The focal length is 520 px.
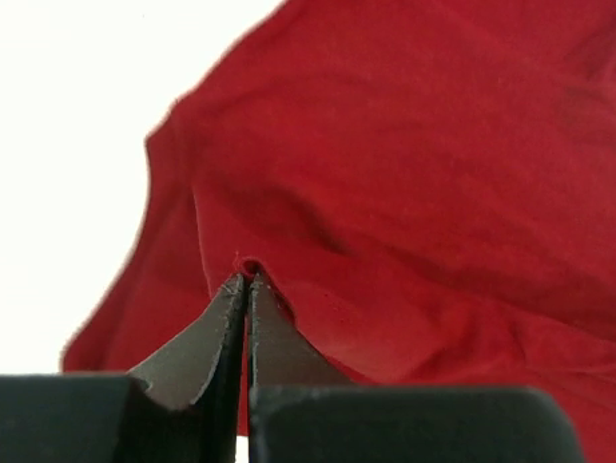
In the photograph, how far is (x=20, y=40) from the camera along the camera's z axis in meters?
0.276

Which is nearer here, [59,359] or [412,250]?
[59,359]

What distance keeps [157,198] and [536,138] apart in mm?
245

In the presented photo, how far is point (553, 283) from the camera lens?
0.356 metres

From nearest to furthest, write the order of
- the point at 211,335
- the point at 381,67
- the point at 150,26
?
the point at 211,335, the point at 150,26, the point at 381,67

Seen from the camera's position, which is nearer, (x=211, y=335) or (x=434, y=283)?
(x=211, y=335)

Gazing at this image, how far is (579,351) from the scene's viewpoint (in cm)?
36.2

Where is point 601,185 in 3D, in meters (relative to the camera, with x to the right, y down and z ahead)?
(0.195, -0.031, 0.357)

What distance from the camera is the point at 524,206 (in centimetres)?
34.8

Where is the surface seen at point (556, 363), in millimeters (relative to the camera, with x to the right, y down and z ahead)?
(165, 88, 358)

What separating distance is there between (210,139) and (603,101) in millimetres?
258

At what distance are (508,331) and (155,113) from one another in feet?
0.868

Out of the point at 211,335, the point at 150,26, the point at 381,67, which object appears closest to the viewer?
the point at 211,335

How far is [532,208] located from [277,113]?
0.583ft

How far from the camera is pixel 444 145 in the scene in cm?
33.6

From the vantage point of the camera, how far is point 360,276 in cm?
32.7

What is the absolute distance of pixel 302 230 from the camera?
32.0cm

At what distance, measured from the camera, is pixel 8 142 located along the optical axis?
279 millimetres

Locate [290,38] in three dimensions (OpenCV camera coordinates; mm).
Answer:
(-11, -119, 318)

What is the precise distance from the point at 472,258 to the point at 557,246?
59 mm

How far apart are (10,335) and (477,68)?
12.84 inches

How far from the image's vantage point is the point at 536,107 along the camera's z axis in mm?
345

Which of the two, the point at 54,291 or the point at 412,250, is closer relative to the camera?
the point at 54,291
